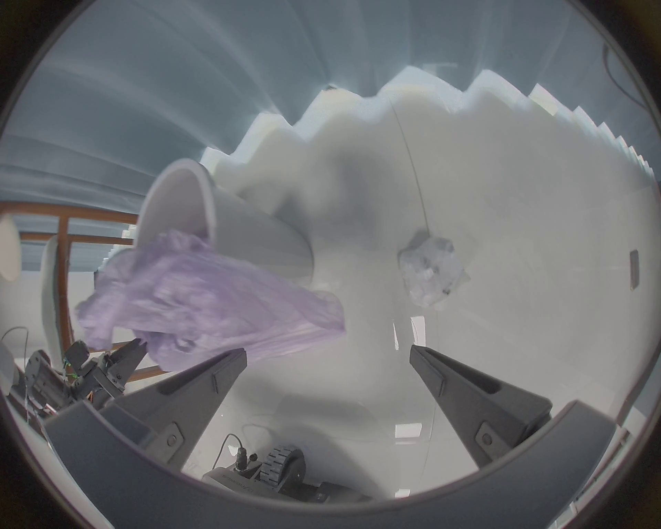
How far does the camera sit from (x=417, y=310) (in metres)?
0.282

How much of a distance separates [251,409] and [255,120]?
79.2 centimetres

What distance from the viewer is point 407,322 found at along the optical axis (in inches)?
11.28

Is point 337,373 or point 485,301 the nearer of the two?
point 485,301

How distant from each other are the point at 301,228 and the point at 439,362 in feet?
1.066

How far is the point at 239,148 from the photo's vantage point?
1.363ft

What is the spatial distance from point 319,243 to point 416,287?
0.188 metres

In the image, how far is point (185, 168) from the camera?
0.133 m

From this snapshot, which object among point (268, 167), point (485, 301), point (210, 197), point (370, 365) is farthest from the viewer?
point (268, 167)

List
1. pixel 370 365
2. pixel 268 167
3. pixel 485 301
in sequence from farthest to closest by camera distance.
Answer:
pixel 268 167
pixel 370 365
pixel 485 301

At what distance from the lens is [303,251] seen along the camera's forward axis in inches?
12.22

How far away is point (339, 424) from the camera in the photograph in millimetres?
320

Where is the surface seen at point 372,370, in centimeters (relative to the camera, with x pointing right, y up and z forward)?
(8.3, -20.0, 30.4)

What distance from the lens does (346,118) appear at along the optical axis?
0.317m

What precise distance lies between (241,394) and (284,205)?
51.9cm

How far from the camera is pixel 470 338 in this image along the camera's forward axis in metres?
0.249

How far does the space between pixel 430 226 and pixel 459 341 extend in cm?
20.8

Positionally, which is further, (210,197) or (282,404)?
(282,404)

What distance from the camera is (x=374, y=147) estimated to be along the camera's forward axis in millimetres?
300

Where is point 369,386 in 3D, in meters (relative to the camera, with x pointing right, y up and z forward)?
(0.081, -0.238, 0.304)

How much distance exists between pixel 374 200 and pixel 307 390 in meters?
0.414

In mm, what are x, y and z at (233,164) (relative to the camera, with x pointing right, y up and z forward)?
(-261, 278, 420)

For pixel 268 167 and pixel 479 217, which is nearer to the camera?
pixel 479 217
